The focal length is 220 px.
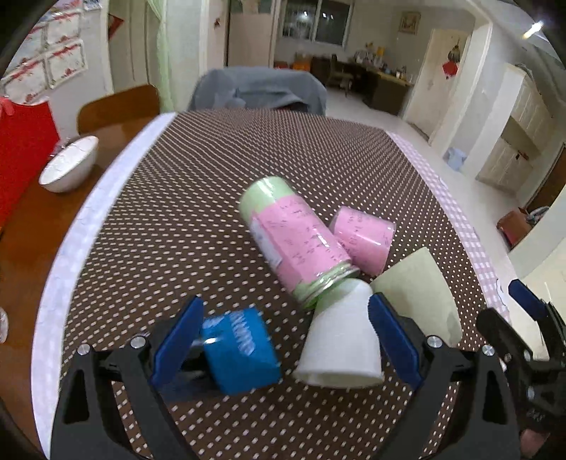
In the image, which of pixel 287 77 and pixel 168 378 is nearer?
pixel 168 378

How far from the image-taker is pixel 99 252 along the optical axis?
0.216 meters

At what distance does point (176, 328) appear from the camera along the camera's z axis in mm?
80

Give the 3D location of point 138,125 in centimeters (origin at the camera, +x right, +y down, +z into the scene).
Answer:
(-40.8, -31.2, 44.6)

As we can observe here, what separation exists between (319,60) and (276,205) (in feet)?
14.658

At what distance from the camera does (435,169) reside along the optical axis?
2.028 metres

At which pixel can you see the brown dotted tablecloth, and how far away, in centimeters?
(219,177), 32.7 centimeters

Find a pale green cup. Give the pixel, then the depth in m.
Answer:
[421, 294], 0.159 m

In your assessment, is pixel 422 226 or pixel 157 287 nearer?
pixel 157 287

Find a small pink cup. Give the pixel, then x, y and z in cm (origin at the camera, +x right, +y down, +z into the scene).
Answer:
(362,233), at (8.3, -0.5, 22.2)

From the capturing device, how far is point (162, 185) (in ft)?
0.988

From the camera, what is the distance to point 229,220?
0.900 feet

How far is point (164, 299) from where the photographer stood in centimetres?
20.0

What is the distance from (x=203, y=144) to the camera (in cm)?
38.5

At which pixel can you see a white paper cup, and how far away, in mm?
(341, 346), 141 mm

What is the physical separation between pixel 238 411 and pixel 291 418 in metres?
0.048

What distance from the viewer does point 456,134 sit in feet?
6.546

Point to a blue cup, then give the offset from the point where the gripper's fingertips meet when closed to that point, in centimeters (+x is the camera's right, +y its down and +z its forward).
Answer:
[240,351], offset (-3.0, 4.3, 0.2)

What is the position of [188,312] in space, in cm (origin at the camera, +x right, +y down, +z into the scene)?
(-4.6, 3.6, 9.3)

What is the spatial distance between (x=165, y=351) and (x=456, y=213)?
52.3 cm

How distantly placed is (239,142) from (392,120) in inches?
136.82

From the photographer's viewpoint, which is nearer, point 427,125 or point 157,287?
point 157,287

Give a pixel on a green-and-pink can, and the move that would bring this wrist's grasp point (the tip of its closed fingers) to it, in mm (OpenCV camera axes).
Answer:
(297,237), offset (12, -35, 65)
